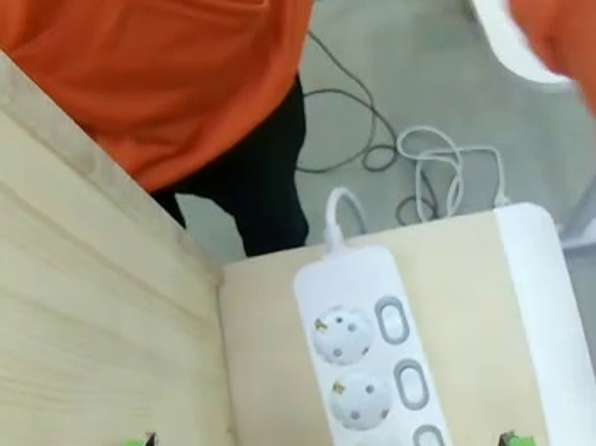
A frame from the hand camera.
1. Estimate the distance from the camera to the surface at (x=505, y=126).
148.4 centimeters
2. how far away is the surface at (x=39, y=185) from the surface at (x=316, y=399)
25.1 centimeters
3. Guess how far the surface at (x=337, y=370) is from the lens.
36.6 centimeters
4. Camera-to-surface at (x=316, y=399) range?
40.0 centimeters
5. Guess how far the surface at (x=39, y=185) is from the lens.
21.9 centimeters
6. Compute the depth of the surface at (x=326, y=156) in camera coordinates.
154.9 centimeters
7. In three-dimensional space, how far apart are the surface at (x=311, y=258) and the surface at (x=505, y=126)?
119.9 centimeters
